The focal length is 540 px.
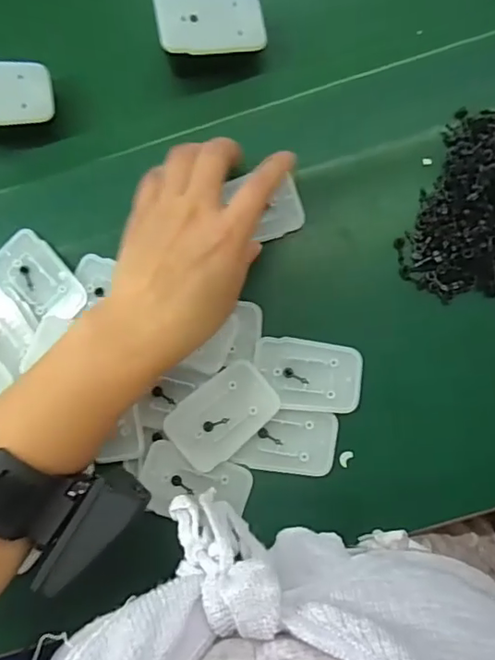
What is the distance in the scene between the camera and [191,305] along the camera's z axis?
0.28m

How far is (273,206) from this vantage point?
0.35m

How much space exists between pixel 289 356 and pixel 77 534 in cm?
16.2

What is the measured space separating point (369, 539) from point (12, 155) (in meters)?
0.35

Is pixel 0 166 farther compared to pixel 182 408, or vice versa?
pixel 0 166

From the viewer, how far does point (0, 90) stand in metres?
0.35

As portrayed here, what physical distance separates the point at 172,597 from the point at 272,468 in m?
0.15

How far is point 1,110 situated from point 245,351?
0.22m

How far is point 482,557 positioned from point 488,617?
8.80 inches

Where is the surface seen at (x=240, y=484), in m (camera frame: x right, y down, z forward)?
(-0.004, 0.100, 0.347)

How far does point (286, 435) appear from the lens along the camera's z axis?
13.73 inches

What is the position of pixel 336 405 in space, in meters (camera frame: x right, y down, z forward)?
(0.058, 0.049, 0.347)

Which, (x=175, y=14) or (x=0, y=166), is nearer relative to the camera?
(x=175, y=14)

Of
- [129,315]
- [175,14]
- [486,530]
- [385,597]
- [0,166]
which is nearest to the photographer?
[385,597]

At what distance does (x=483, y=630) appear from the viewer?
199 mm

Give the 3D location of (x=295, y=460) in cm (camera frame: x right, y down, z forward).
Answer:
(3.1, 8.4, 34.7)

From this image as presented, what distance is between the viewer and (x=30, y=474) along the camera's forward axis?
10.14 inches

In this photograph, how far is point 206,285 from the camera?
0.29 meters

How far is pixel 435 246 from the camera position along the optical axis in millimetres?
347

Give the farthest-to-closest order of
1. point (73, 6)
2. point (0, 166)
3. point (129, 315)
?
point (73, 6), point (0, 166), point (129, 315)

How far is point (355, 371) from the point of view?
0.35m

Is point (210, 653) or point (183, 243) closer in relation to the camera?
point (210, 653)

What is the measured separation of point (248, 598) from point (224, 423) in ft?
0.51
